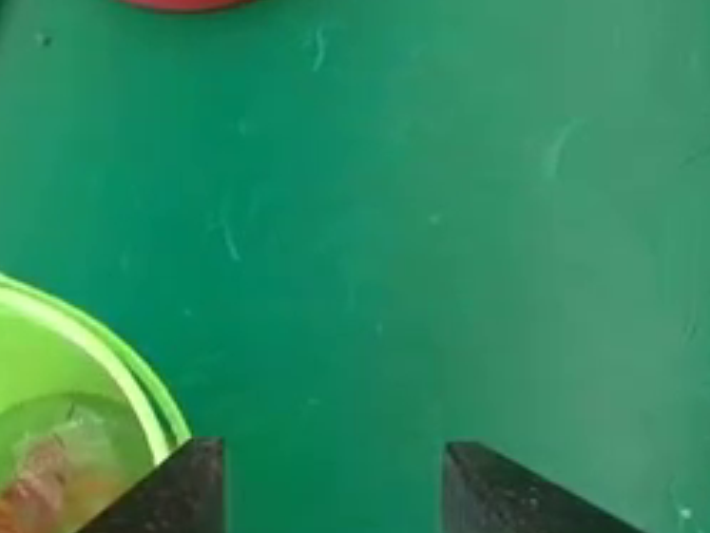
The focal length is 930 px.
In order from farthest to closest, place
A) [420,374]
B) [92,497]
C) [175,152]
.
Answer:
[175,152]
[420,374]
[92,497]

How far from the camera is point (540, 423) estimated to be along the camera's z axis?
369mm

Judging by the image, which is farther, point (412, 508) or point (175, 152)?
point (175, 152)

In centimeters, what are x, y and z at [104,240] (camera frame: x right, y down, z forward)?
(-11.0, -1.1, 39.4)

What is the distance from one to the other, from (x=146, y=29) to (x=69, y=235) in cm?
10.1

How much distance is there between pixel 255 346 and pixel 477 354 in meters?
0.090

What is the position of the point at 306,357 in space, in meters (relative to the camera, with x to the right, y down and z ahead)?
(-0.021, 0.038, 0.378)

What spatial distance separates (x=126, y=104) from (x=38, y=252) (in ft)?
0.254

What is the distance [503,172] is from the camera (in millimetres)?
396

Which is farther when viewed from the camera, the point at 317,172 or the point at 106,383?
the point at 317,172

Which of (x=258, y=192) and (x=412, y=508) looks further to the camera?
(x=258, y=192)

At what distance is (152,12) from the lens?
0.421m

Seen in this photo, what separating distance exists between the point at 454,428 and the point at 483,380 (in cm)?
2.3

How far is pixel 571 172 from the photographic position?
0.395m

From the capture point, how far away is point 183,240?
1.288ft

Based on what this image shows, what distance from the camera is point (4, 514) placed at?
0.339 meters

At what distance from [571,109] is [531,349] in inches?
4.07

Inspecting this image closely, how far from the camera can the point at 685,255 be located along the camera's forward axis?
1.260 feet

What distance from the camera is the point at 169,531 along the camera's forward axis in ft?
0.252

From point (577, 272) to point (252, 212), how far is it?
0.136 m

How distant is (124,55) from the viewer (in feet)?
1.365

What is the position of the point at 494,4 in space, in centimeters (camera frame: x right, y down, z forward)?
(5.9, -11.3, 41.6)

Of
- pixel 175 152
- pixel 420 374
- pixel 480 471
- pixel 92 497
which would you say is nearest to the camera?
pixel 480 471
